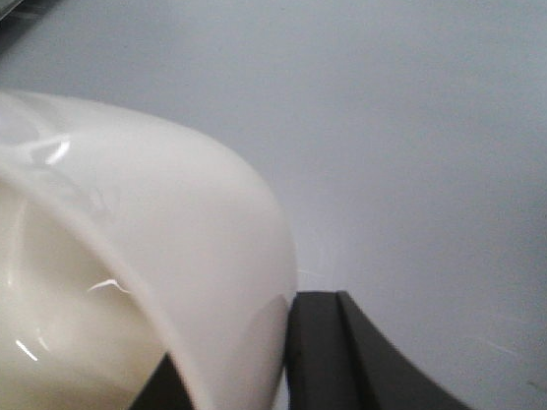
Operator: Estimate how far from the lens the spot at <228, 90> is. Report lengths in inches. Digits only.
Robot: 62.5
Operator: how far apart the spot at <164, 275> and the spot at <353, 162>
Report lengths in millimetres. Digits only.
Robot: 1383
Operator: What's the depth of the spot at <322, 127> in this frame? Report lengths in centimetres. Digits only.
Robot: 153.5
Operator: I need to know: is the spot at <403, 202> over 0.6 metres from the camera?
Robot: Yep
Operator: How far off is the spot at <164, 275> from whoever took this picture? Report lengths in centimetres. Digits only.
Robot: 8.1
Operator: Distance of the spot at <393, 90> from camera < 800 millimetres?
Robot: Nope
